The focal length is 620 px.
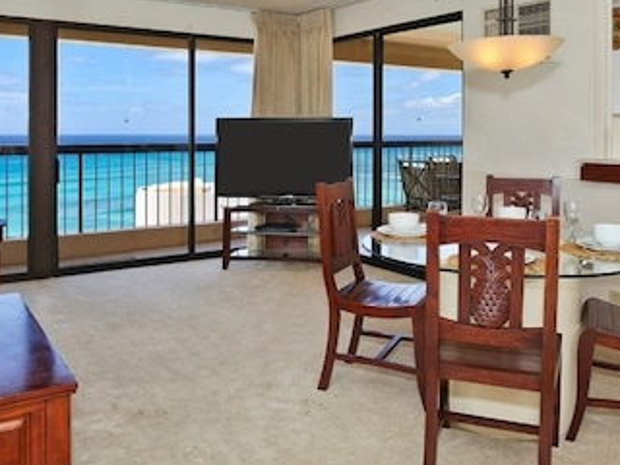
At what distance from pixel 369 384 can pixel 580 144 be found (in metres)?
2.13

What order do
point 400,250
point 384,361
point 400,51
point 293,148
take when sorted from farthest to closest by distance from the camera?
point 400,51 > point 293,148 > point 384,361 > point 400,250

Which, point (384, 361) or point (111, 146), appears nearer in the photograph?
point (384, 361)

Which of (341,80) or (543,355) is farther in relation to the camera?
(341,80)

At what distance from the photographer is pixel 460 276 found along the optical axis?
6.83 ft

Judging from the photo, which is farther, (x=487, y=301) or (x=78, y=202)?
(x=78, y=202)

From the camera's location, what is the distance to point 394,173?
271 inches

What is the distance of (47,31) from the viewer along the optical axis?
200 inches

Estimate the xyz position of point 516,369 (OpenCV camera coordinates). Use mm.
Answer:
(678, 440, 2097)

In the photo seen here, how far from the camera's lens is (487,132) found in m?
4.58

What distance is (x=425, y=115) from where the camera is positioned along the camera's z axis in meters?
6.94

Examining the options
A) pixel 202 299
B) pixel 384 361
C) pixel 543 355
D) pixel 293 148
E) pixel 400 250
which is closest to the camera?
pixel 543 355

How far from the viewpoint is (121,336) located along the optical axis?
3.86 m

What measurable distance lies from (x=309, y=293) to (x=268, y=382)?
66.3 inches

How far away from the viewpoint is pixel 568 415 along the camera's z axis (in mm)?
2608

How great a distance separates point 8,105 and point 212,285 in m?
2.95

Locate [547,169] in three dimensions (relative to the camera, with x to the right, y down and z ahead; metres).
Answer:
(1.61, -0.43, 4.18)

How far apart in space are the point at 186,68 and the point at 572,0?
3.47 m

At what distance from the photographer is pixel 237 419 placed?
2.76m

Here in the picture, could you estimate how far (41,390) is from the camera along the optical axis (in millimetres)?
1966

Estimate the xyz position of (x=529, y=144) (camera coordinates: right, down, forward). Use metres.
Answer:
(1.53, -0.62, 4.26)

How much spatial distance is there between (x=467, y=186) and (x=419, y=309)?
2.15 metres

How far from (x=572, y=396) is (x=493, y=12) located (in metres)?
2.90
